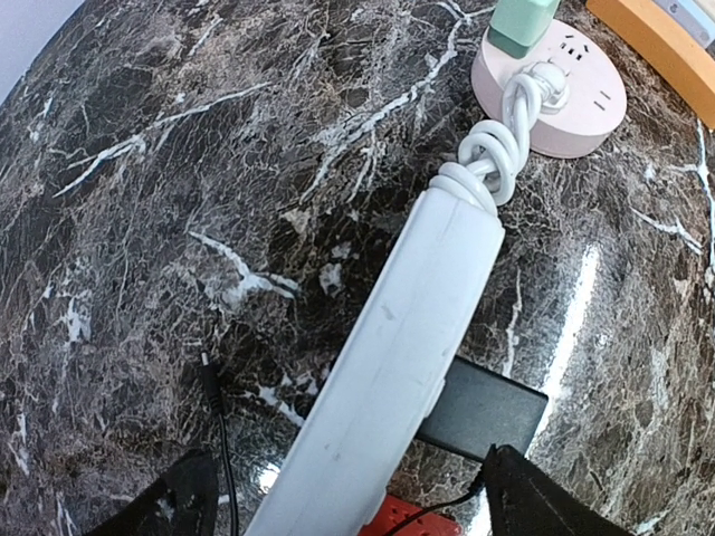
<question>What depth would a depth sensor at the camera report for the surface at x=369, y=350?</question>
<answer>10.5cm</answer>
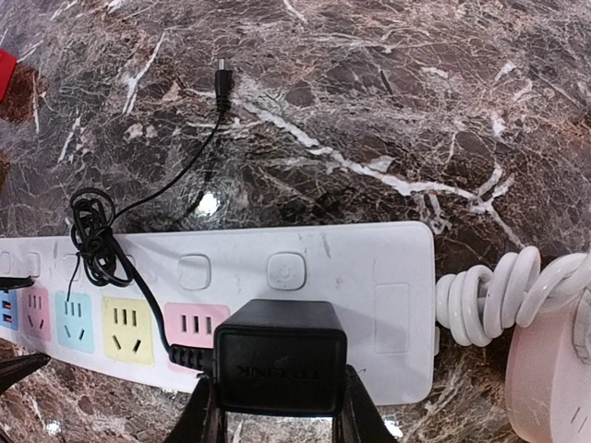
<question>What depth would a depth sensor at the camera report for the surface at x=389, y=408?</question>
<answer>13.9cm</answer>
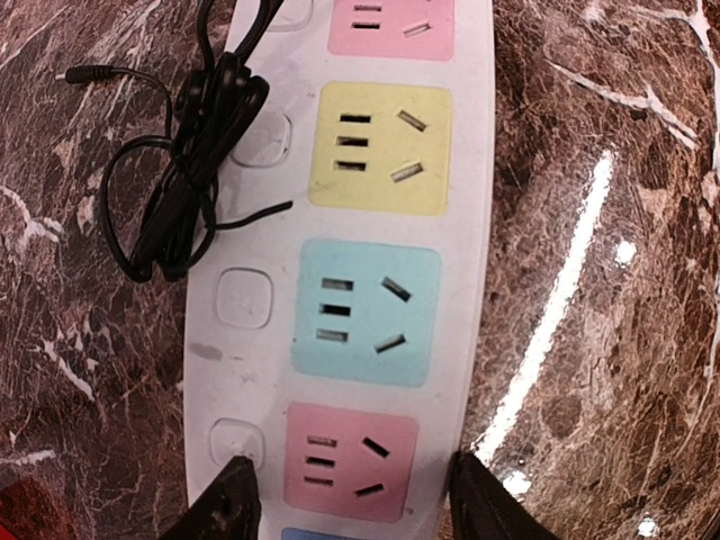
<question>What depth would a depth sensor at the camera report for the surface at x=268, y=471?</question>
<answer>9.4cm</answer>
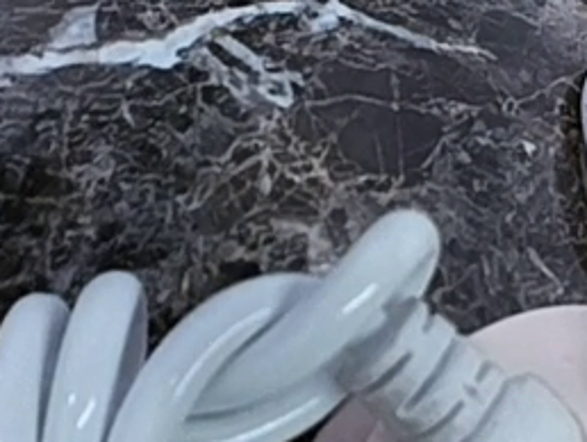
<question>What depth would a depth sensor at the camera report for the surface at x=103, y=235?</question>
<answer>13.2cm</answer>
